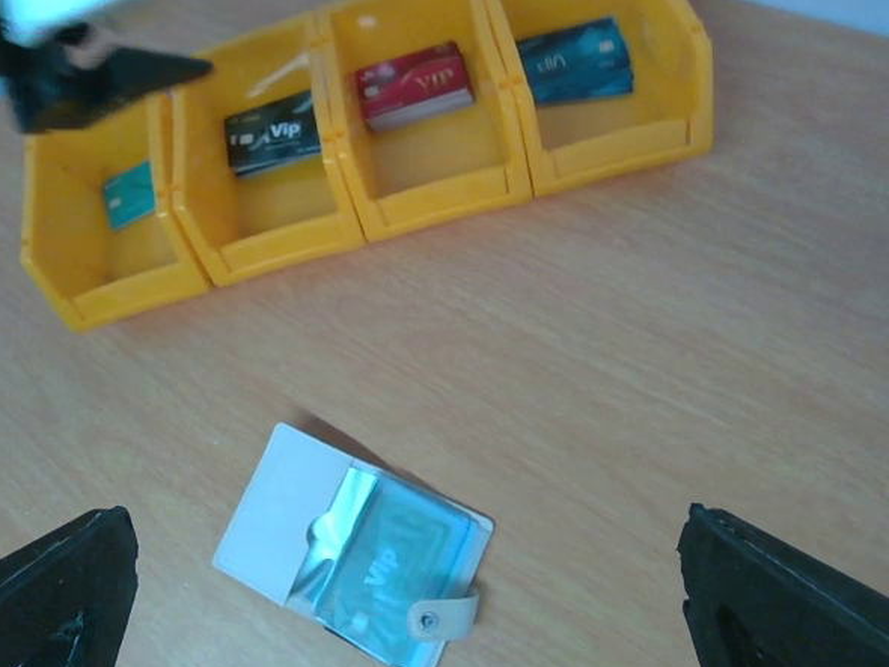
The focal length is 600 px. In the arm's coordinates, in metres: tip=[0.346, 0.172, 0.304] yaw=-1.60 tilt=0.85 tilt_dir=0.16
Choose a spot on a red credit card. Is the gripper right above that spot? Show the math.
Red credit card: pixel (425, 83)
Where the gripper would land: (510, 558)
Error right in the image ≈ -0.042 m
Error up in the image ≈ 0.352 m
Image right, in the arm's axes = (cos(yaw), sin(yaw)) = (cos(-1.60), sin(-1.60)) = (-0.029, -1.000)
Image up, in the arm's axes = (-sin(yaw), cos(yaw)) = (1.000, -0.029)
Move = error right × image right + error up × image up = -0.042 × (-0.029, -1.000) + 0.352 × (1.000, -0.029) = (0.353, 0.032) m
Target = tip + move = (0.346, 0.172) + (0.353, 0.032) = (0.699, 0.204) m
Length of the move = √(0.353² + 0.032²) = 0.354 m
Lined up (within 0.02 m)? 0.354 ≥ 0.02, so no
